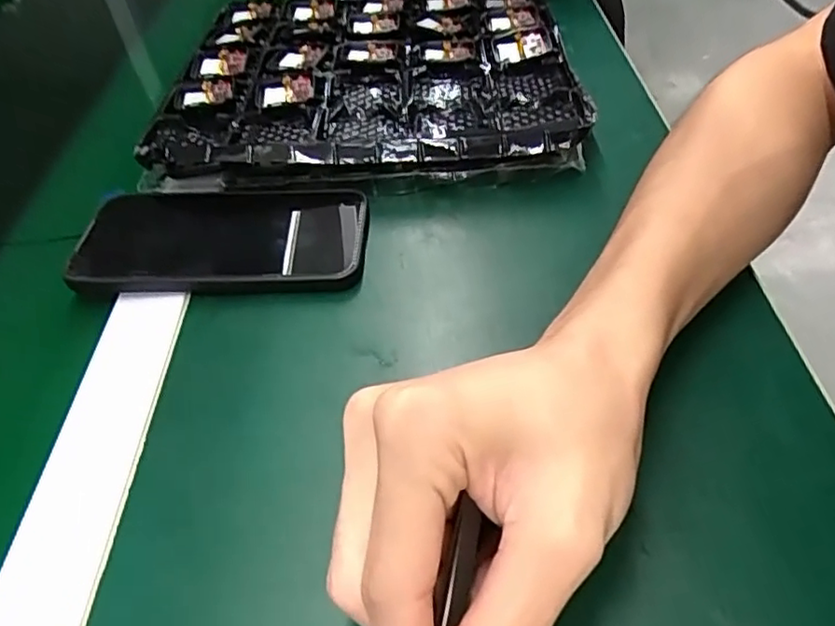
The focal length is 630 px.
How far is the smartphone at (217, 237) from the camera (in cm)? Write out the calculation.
Edges: (76, 247), (367, 239)
Physical span across the line of sight: about 16.8 cm
Span in the image = sqrt((367 - 76)^2 + (247 - 239)^2) = 291 px
Depth = focal length * physical span / span in the image = 630 * 16.8 / 291 = 36.4 cm
